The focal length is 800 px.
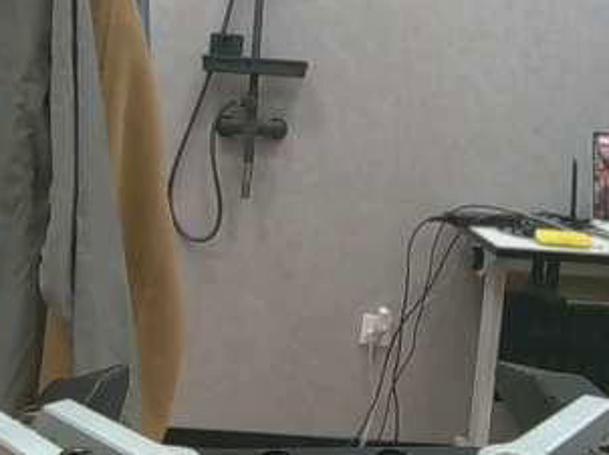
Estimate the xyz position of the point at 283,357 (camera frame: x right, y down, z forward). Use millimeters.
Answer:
(-64, 376, 2318)

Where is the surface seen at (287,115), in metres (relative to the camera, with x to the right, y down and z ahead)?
(-0.050, -0.313, 2.213)

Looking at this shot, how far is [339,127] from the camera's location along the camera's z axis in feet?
7.29

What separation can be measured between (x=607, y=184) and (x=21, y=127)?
167.2 cm

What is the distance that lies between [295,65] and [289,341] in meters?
0.79

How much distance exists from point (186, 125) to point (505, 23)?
3.040ft

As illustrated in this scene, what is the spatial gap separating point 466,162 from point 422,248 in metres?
0.27

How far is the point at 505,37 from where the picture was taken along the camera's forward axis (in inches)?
86.65

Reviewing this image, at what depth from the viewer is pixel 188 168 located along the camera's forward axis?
222.3 centimetres

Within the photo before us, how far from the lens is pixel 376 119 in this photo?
2223mm

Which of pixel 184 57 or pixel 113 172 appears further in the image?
pixel 184 57

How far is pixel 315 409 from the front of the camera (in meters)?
2.35

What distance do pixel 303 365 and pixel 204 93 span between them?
83.0 cm

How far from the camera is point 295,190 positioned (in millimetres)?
2245

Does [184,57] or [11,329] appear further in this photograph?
[184,57]

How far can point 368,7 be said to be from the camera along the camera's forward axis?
7.135 feet

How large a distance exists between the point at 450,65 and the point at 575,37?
354 millimetres

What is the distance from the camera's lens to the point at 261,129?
85.42 inches

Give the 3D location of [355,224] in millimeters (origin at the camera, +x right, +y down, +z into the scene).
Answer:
(143, -9, 2266)

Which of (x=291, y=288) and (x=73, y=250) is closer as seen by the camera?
(x=73, y=250)

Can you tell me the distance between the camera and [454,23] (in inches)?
86.22
